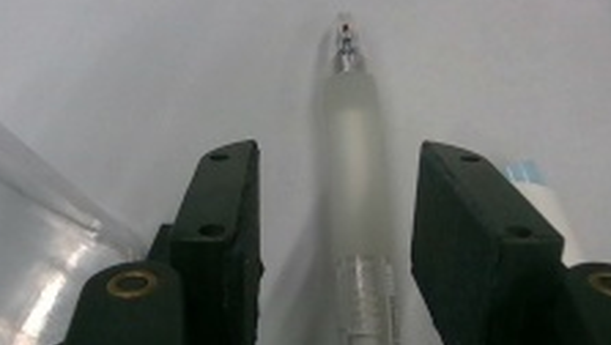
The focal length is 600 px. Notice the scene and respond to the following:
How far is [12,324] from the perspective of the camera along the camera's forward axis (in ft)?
0.381

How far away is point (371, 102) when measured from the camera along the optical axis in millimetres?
130

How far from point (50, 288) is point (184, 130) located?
0.142 ft

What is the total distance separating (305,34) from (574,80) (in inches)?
2.38

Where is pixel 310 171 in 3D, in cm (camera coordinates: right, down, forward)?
(0.1, 0.0, 12.7)

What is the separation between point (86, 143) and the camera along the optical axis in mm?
129

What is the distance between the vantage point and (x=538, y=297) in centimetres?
7.2

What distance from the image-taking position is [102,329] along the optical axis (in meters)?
0.063

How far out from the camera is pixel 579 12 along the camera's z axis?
0.456ft

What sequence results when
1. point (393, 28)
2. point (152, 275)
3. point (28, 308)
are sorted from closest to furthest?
point (152, 275), point (28, 308), point (393, 28)

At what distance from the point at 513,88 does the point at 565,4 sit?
0.025m

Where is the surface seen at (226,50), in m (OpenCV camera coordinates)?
(-0.018, -0.027, 0.136)

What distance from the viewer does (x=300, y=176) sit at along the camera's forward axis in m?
0.126

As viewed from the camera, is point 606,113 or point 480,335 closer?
point 480,335

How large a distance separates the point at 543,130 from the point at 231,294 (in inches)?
3.39

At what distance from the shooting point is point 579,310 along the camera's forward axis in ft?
0.212

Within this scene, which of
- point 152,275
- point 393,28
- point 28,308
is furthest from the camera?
point 393,28

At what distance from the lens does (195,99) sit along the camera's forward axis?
0.132m

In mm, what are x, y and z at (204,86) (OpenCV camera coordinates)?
(-23, -19, 133)

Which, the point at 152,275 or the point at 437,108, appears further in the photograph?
the point at 437,108

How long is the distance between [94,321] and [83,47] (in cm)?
8.9

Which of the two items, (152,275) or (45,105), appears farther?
(45,105)
